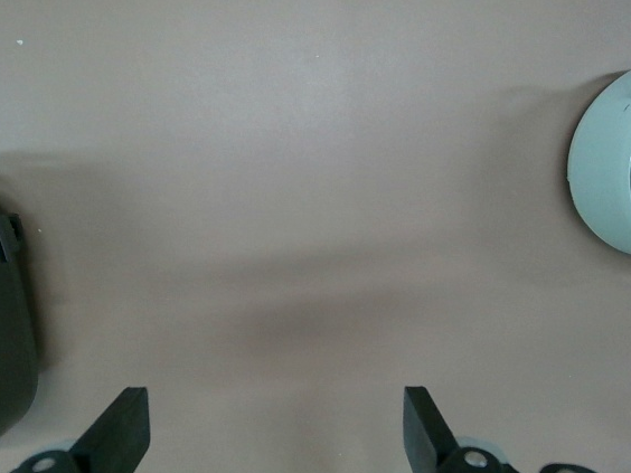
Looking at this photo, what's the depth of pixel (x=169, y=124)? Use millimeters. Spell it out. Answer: Five hundred fifty-seven millimetres
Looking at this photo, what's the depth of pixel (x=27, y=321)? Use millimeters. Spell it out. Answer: Five hundred sixty-four millimetres
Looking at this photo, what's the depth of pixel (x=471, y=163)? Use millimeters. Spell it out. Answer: Five hundred seventy-two millimetres
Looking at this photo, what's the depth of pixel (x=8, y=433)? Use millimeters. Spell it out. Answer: Six hundred thirty-seven millimetres
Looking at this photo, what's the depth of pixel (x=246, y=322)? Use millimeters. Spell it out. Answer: Six hundred nine millimetres
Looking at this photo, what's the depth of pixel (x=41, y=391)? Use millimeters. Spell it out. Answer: Six hundred twenty-five millimetres
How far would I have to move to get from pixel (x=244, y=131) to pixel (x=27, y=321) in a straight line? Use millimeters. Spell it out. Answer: Three hundred eighty-four millimetres
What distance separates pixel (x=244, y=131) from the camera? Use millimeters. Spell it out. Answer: Five hundred sixty millimetres
